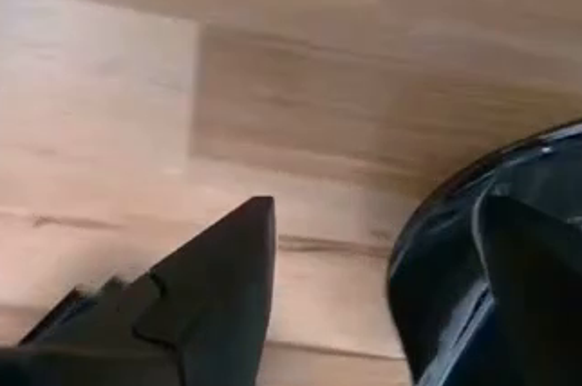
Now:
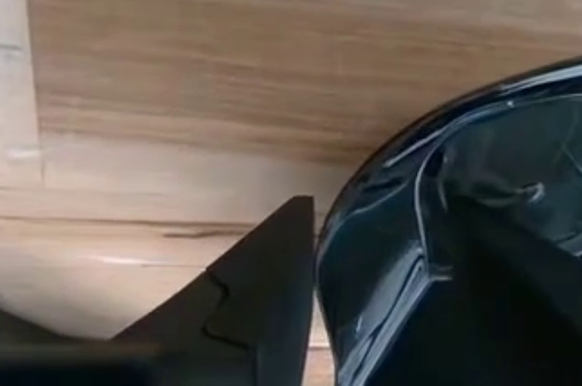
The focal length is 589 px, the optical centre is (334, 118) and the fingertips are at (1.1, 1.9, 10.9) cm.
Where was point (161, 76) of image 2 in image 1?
[293, 117]
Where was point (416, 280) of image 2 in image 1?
[486, 302]
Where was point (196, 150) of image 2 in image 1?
[309, 178]
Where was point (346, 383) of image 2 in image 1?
out of view
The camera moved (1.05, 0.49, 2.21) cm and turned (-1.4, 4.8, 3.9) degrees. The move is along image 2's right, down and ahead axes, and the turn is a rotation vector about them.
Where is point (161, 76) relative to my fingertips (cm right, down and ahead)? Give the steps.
Same point in image 1: (293, 117)
Lens distortion: small
Without the rotation = (293, 117) rotated by (1.4, -4.8, -3.9) degrees = (243, 107)
Parallax in x = 243 - 161 = 82 px
Pixels from centre = 243 - 334 = -91 px
Depth = (focal length * move right - pixels from centre * move ahead) / parallax = (589 * 1.05 - (-91) * 2.21) / 82 = (618.45 - (-201.11)) / 82 = 819.56 / 82 = 10.0 cm
Right of the camera = (x - centre x) * depth / focal length = (161 - 334) * 10.0 / 589 = -2.9 cm
Down from the camera = (y - centre y) * depth / focal length = (76 - 118) * 10.0 / 589 = -0.7 cm
Offset = (right, down, depth) - fingertips = (-2.9, -0.7, 10.0) - (1.1, 1.9, 10.9) = (-4.0, -2.6, -0.9) cm
Would the fingertips close on that exact spot? no
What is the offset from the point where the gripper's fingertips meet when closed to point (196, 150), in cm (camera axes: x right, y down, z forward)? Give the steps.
Same point in image 1: (309, 178)
Lens distortion: small
Without the rotation = (309, 178) rotated by (1.4, -4.8, -3.9) degrees = (263, 167)
Parallax in x = 263 - 196 = 67 px
Pixels from centre = 263 - 334 = -71 px
Depth = (focal length * move right - pixels from centre * move ahead) / parallax = (589 * 1.05 - (-71) * 2.21) / 67 = (618.45 - (-156.91)) / 67 = 775.36 / 67 = 11.6 cm
Right of the camera = (x - centre x) * depth / focal length = (196 - 334) * 11.6 / 589 = -2.7 cm
Down from the camera = (y - centre y) * depth / focal length = (150 - 118) * 11.6 / 589 = 0.6 cm
Offset = (right, down, depth) - fingertips = (-2.7, 0.6, 11.6) - (1.1, 1.9, 10.9) = (-3.8, -1.3, 0.7) cm
Would the fingertips close on that exact spot? maybe
